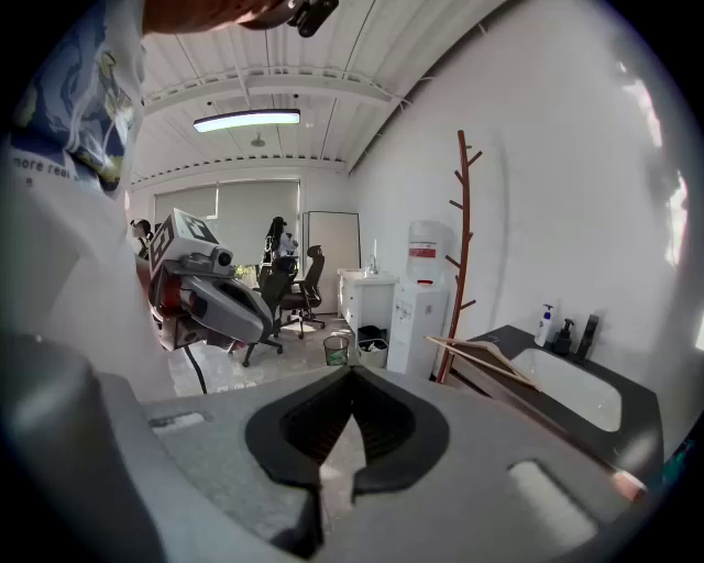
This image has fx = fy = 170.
Question: is the spot at pixel (407, 261) further away than 2 feet from cam
(Y/N)
Answer: Y

Question: Which one is farther, camera-wise: the spot at pixel (410, 329) or the spot at pixel (222, 185)?
Answer: The spot at pixel (222, 185)

Question: What's the depth of the spot at pixel (409, 345) in this frame?
Answer: 3.6 feet

Question: Verify: the spot at pixel (425, 299) has smaller depth from the camera than the spot at pixel (360, 258). (Y/N)
Answer: Y

Question: What's the range from the camera to the spot at pixel (415, 161)?
Answer: 4.4 feet

